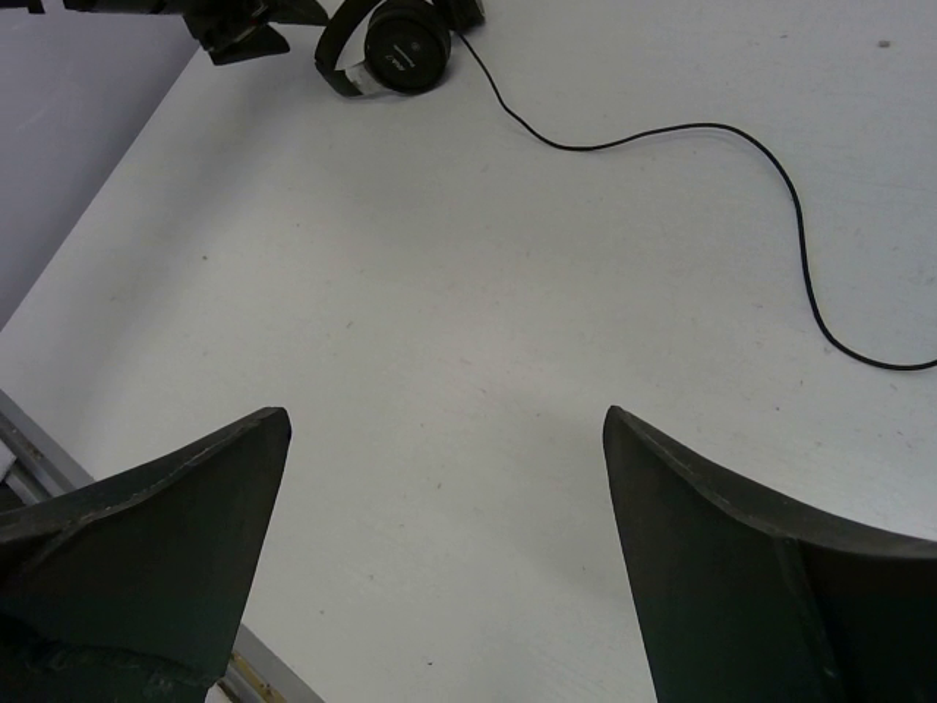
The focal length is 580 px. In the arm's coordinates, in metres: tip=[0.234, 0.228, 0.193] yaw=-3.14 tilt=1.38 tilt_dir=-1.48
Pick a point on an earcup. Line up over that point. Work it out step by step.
Earcup: pixel (404, 44)
Going straight down, the gripper lands at: (599, 538)
Offset right in the image ≈ -0.105 m
Offset up in the image ≈ 0.374 m
Image right, in the arm's axes = (cos(yaw), sin(yaw)) = (cos(-3.14), sin(-3.14)) = (-1.000, -0.002)
Image up, in the arm's axes = (-sin(yaw), cos(yaw)) = (0.002, -1.000)
Move = offset right · image right + offset up · image up = -0.105 · (-1.000, -0.002) + 0.374 · (0.002, -1.000) = (0.106, -0.374) m
Goal = tip + move = (0.234, 0.228) + (0.106, -0.374) = (0.340, -0.146) m
Length of the move = √(0.106² + (-0.374)²) = 0.389 m
Lined up before the move (within 0.02 m)? 0.389 ≥ 0.02, so no
